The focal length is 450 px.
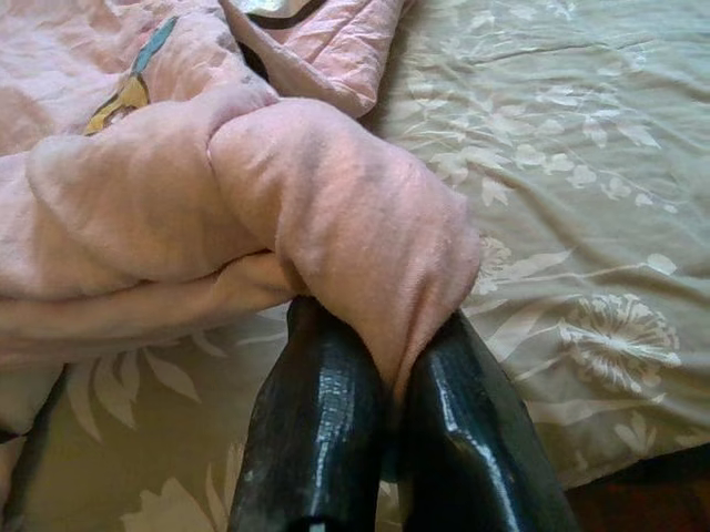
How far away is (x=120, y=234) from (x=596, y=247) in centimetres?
35.3

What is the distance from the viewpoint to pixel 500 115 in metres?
0.418

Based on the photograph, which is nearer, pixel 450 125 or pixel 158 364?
pixel 158 364

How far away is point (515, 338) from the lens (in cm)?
31.4

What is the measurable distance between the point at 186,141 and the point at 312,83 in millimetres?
281

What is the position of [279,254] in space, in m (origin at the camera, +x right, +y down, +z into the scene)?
(-0.011, -0.001, 0.069)

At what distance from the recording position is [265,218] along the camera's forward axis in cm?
7.2

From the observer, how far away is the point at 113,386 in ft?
0.952

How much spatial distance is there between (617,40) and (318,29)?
1.081ft

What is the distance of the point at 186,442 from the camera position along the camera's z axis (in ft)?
0.938

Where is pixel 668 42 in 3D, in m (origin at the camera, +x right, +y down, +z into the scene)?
(0.342, -0.237, 0.470)

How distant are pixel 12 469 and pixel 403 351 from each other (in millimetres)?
311

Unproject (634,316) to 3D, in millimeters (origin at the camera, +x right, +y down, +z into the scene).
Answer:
(208, 40, 322)

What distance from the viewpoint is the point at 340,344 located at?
58mm

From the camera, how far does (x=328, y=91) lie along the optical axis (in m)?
0.345

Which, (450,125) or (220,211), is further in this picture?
(450,125)

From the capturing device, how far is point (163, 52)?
18.1cm

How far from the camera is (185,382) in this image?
0.977 ft

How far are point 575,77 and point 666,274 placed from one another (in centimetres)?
22.6

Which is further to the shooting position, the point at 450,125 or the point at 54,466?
the point at 450,125

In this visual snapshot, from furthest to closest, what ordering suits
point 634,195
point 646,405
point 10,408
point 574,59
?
point 574,59 > point 634,195 > point 646,405 > point 10,408

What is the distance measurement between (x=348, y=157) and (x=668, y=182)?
420mm

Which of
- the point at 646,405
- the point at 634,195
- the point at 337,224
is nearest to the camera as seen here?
the point at 337,224
